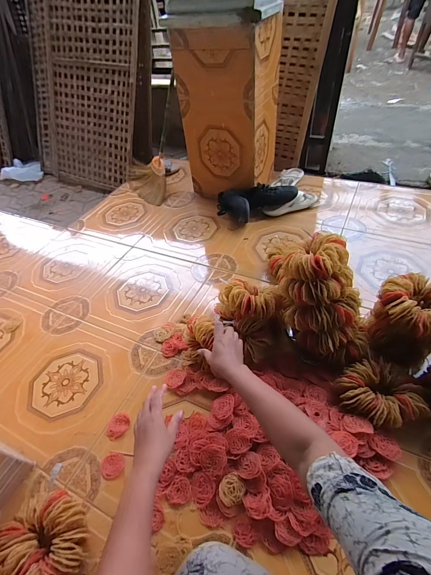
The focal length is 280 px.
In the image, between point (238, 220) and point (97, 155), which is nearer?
point (238, 220)

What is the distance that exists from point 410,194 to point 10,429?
170.5 centimetres

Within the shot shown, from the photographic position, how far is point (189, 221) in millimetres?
1334

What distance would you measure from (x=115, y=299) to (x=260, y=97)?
0.932 meters

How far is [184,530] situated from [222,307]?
1.750 feet

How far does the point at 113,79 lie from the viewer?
165.9cm

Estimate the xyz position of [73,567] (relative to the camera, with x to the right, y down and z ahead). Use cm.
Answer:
(-26.9, 53.2, 49.4)

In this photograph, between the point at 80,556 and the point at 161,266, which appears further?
the point at 161,266

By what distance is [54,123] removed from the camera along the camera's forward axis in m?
1.921

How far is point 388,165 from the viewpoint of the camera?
171.7cm

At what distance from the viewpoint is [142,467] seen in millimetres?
407

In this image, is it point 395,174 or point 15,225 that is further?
point 395,174

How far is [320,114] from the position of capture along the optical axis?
5.306 feet

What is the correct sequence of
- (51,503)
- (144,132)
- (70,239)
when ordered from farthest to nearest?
(144,132) → (70,239) → (51,503)

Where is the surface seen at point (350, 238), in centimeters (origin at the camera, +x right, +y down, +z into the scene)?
(53.3, -18.4, 113.1)

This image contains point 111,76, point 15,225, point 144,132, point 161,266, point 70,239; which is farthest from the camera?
point 144,132

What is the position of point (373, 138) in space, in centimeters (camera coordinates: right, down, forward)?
(108.1, -100.1, 202.4)

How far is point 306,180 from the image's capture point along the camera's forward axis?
57.19 inches

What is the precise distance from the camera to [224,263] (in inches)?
43.50

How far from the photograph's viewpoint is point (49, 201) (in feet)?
6.048

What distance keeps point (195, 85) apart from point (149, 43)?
858mm

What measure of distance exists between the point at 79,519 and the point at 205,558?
1.049ft

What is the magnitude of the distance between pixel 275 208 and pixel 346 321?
2.395 ft
